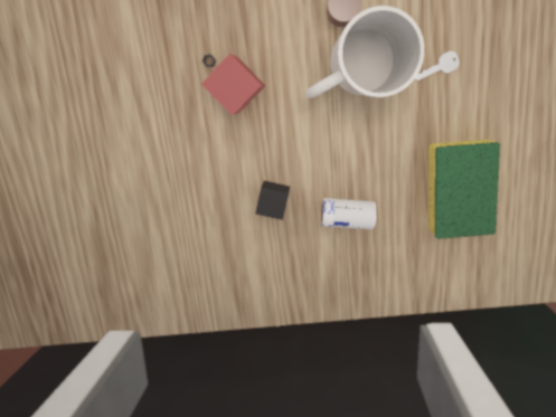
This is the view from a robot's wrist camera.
fingertips → the cylinder seen at (342, 6): 33.3 cm
the sponge seen at (463, 188) side-to-side offset from the fingertips: right by 18.5 cm
Hand cam up/down from the gripper's centerline for the nut seen at (204, 60): up
claw alignment to the mug seen at (375, 54): right by 8.0 cm, then up by 11.4 cm
the battery seen at (348, 214) camera depth: 40.2 cm
